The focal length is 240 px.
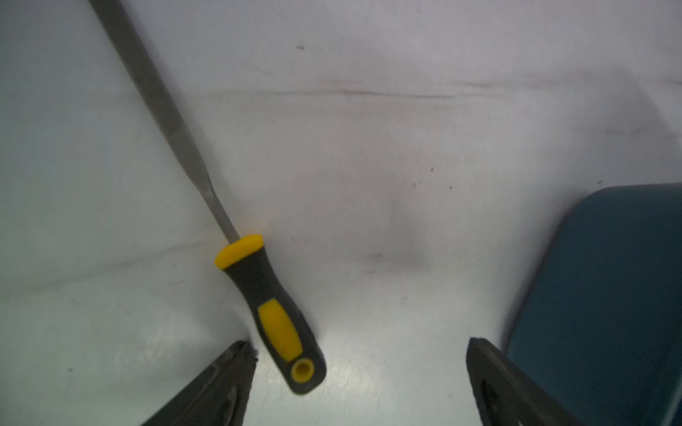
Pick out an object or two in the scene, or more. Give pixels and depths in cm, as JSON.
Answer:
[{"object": "box", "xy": [609, 295], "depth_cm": 12.0}]

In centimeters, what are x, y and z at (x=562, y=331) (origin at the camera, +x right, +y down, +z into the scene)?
(11.5, 6.0, 13.0)

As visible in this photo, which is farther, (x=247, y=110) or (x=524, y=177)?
(x=524, y=177)

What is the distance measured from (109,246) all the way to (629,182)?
11.49 inches

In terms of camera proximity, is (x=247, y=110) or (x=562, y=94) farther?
(x=562, y=94)

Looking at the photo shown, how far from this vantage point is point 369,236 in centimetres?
10.7

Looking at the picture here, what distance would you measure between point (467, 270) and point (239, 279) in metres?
0.112

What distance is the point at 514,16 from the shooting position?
0.118m

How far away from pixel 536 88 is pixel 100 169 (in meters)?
0.192

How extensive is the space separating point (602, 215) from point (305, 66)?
0.579 feet

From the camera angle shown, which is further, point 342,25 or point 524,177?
point 524,177

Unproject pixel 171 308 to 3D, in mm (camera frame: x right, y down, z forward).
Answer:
(-64, 32, 85)

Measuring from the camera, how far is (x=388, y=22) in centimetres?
9.7

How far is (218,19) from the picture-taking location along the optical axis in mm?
79

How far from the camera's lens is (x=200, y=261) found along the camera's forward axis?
86mm

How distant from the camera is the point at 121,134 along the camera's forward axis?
7.4 centimetres

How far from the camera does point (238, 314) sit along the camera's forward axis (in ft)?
0.306

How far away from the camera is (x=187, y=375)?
90mm
